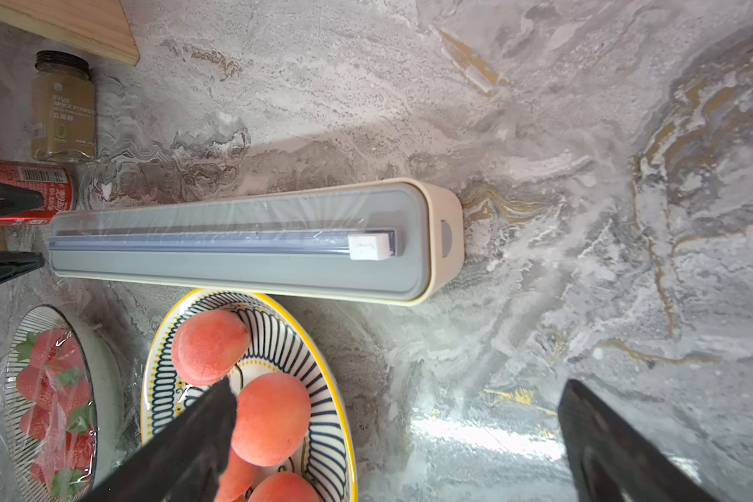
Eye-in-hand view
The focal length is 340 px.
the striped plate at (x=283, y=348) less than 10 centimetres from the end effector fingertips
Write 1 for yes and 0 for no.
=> 0
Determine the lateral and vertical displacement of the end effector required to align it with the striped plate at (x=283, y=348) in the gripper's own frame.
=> left: 8.1 centimetres, then down: 10.7 centimetres
